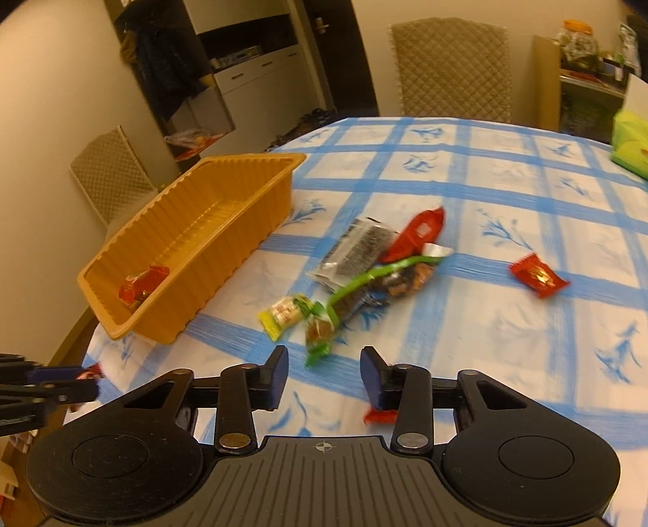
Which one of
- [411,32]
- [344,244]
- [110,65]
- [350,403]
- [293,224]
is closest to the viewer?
[350,403]

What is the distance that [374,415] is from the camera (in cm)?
17.2

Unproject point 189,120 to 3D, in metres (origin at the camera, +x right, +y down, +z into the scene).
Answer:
(-1.063, -1.269, 1.993)

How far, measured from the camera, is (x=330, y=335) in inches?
8.49

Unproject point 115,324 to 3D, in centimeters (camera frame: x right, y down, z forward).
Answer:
(-17.5, 3.7, 21.0)

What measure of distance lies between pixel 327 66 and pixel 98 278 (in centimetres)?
321.9

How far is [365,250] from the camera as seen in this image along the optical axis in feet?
0.85

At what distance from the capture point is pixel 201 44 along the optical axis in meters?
1.53

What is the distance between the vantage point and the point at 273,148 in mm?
2382

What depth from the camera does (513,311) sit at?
0.20m

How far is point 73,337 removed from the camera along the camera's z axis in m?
1.54

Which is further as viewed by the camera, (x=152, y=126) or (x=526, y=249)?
(x=152, y=126)

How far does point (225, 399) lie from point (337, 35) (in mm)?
3315

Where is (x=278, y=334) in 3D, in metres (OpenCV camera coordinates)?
(-0.037, 0.044, 0.242)

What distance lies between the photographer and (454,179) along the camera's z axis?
0.33 metres

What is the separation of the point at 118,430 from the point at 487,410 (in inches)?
3.51

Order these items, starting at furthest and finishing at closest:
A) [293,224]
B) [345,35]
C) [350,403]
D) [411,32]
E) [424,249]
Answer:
1. [345,35]
2. [411,32]
3. [293,224]
4. [424,249]
5. [350,403]

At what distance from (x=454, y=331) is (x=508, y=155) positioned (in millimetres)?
307

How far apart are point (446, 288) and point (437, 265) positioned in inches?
1.03

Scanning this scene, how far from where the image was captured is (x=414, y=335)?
213 millimetres

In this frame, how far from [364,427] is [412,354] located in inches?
2.42

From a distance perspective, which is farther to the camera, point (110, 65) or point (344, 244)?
point (110, 65)

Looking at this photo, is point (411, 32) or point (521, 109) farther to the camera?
point (521, 109)
